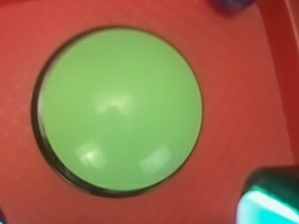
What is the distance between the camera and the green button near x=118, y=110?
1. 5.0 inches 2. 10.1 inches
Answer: 1. 5.0 inches
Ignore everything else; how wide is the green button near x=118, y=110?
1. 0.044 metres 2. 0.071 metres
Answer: 2. 0.071 metres
